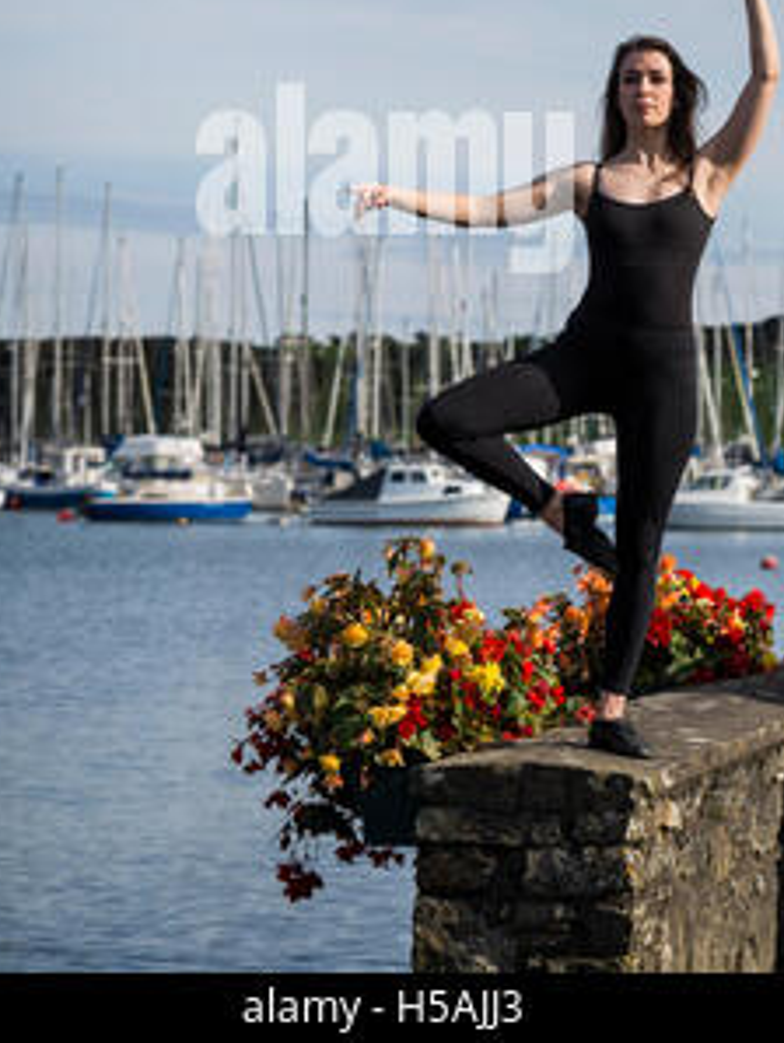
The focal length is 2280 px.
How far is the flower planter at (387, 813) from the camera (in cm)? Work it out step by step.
Edges: (387, 767), (386, 847)
Physical size: about 23.9 cm
Size in the image = sqrt((387 - 386)^2 + (847 - 767)^2) = 80 px
Depth = focal length * physical size / size in the image = 2280 * 23.9 / 80 = 681.1 cm
